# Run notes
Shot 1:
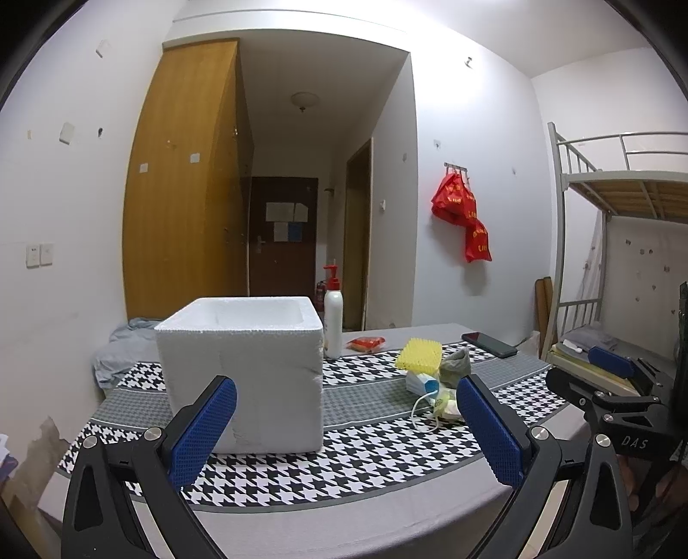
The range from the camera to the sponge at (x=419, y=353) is 16.9 inches.
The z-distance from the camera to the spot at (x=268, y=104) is 88.5 inches.
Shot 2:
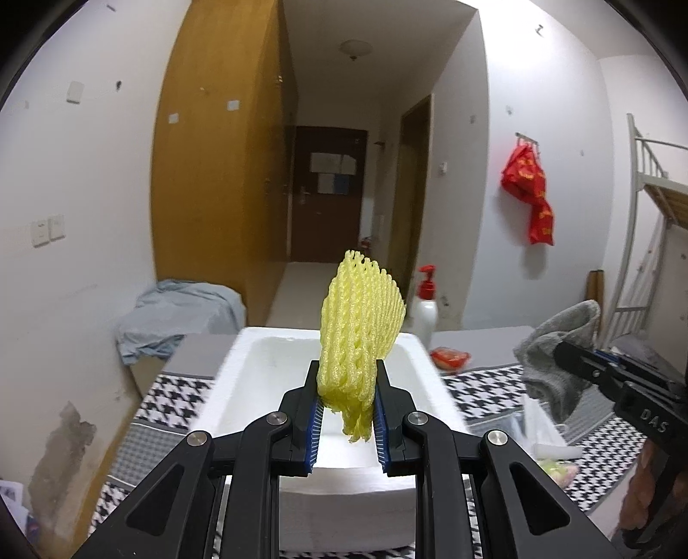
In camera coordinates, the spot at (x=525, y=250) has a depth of 54.6 inches.
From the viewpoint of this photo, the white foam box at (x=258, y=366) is 9.6 inches away.
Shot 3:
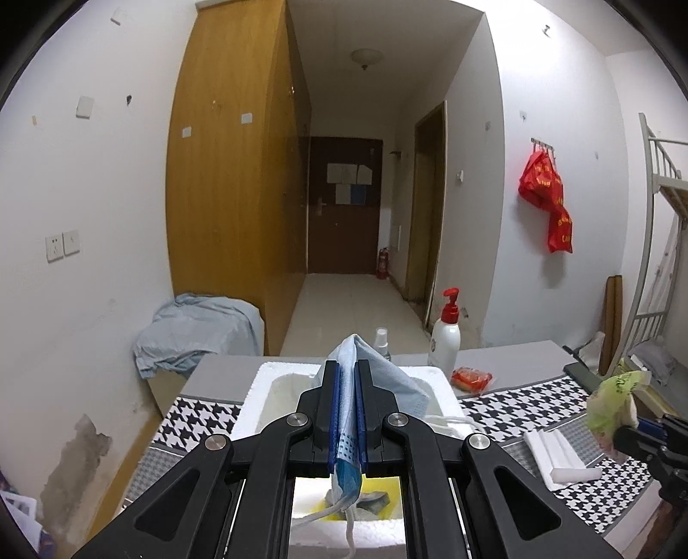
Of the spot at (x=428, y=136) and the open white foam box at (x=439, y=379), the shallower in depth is the open white foam box at (x=439, y=379).
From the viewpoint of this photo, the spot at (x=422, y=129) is 88.2 inches away.
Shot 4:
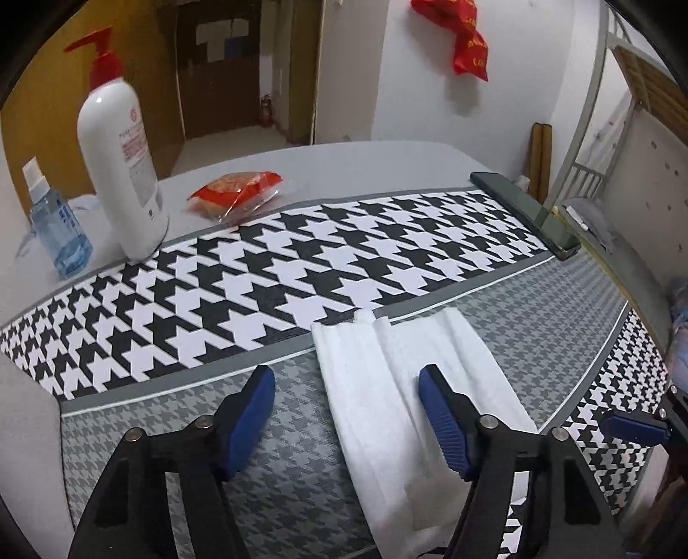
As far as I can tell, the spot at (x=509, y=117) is 46.1 inches from the camera.
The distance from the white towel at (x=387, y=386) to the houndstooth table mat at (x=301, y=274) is 3.6 inches.
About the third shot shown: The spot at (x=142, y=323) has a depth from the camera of 41.2 inches.
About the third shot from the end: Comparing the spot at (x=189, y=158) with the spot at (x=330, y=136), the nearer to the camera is the spot at (x=189, y=158).
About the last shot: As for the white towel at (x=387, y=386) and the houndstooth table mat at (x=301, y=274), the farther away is the houndstooth table mat.
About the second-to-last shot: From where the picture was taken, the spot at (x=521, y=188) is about 43.7 inches away.
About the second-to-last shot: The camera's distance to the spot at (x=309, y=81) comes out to 90.5 inches.
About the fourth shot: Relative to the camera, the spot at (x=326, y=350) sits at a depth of 4.9 inches.
